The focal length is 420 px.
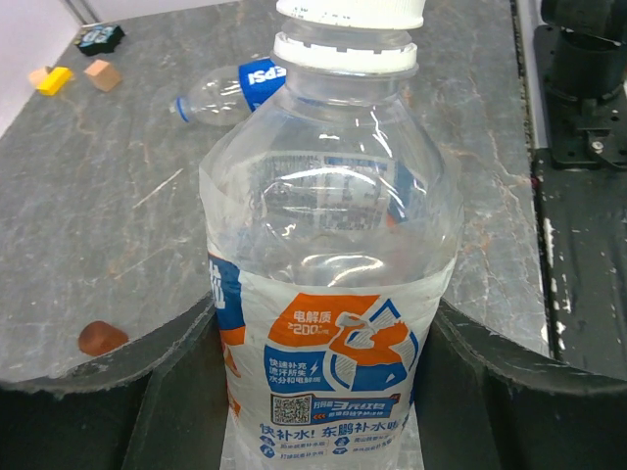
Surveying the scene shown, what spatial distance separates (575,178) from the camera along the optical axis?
0.36 meters

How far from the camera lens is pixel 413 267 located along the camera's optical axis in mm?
90

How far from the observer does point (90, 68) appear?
24.09 inches

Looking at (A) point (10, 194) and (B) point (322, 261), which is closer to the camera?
(B) point (322, 261)

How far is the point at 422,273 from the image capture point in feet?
0.30

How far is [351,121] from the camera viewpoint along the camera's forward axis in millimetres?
87

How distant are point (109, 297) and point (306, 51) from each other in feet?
1.33

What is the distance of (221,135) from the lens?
506mm

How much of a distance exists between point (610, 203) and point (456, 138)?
14.7 centimetres

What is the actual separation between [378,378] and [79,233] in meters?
0.47

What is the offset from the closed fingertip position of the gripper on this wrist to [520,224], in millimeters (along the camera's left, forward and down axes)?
(-170, 199, -28)

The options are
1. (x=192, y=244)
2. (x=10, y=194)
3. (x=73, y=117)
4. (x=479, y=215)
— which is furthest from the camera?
(x=73, y=117)

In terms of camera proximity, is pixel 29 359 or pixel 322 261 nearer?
pixel 322 261

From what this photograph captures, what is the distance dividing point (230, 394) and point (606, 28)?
0.36 metres

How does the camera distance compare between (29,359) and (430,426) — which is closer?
(430,426)

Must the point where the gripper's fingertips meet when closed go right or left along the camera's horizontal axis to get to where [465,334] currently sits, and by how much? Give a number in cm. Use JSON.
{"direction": "right", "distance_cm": 3.0}

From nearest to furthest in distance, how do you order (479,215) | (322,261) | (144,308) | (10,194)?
1. (322,261)
2. (479,215)
3. (144,308)
4. (10,194)

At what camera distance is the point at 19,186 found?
0.56 metres

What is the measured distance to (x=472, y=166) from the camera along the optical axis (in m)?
0.39

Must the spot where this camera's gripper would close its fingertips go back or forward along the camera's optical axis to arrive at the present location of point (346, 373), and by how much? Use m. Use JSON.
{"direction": "back", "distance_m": 0.047}

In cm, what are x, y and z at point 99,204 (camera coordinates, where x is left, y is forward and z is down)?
(24.7, 49.7, -3.6)

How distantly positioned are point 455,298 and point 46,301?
399 mm

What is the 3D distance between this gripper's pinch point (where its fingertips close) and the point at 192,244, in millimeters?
306

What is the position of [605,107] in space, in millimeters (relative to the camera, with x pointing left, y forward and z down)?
(-268, 374, -117)

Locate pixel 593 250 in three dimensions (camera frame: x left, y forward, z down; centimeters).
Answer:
(-21.9, 32.1, 1.2)

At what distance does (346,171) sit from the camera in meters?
0.09

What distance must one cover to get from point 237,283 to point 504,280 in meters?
0.29
